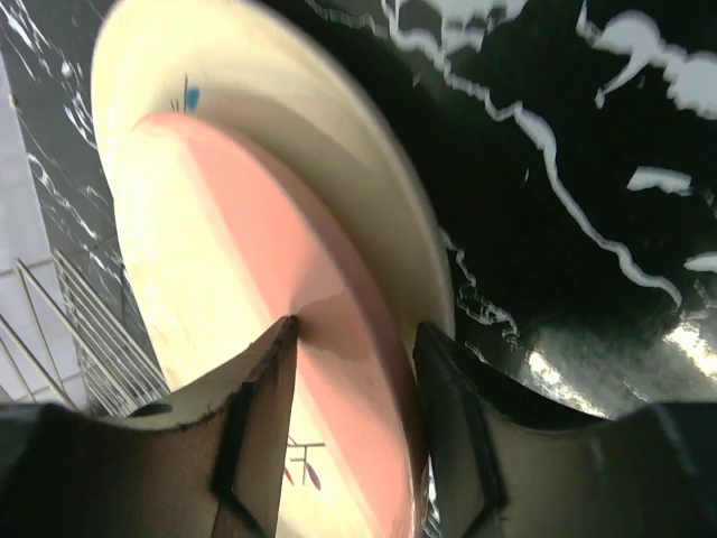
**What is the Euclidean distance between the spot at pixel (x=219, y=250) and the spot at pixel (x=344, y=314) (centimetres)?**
The real-world distance between the spot at pixel (x=219, y=250) and the spot at pixel (x=344, y=314) is approximately 7.2 centimetres.

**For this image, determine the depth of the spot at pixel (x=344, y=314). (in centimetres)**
Relative to the camera, the spot at pixel (x=344, y=314) sits at a depth of 12.8 centimetres.

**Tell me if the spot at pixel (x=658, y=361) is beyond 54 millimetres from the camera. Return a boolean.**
True

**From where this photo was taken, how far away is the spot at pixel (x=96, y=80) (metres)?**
The range from the camera to the spot at pixel (x=96, y=80) is 0.195 metres.

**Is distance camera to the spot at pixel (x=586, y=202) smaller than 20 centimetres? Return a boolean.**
True

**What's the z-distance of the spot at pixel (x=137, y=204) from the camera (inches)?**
The estimated depth of the spot at pixel (x=137, y=204) from the camera is 7.8 inches.

